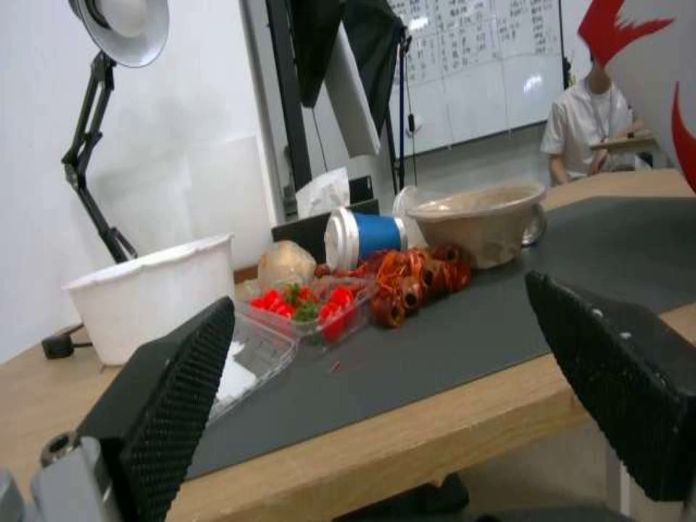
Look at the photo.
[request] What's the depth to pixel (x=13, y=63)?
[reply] 0.686 m.
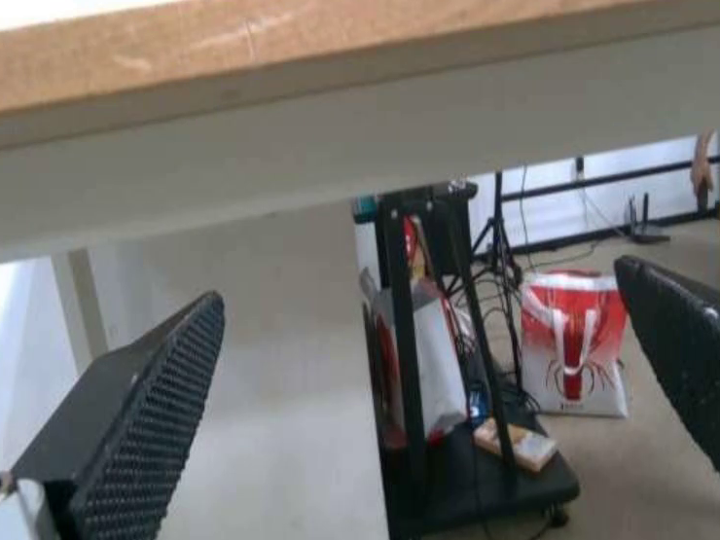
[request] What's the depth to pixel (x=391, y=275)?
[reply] 0.980 m.
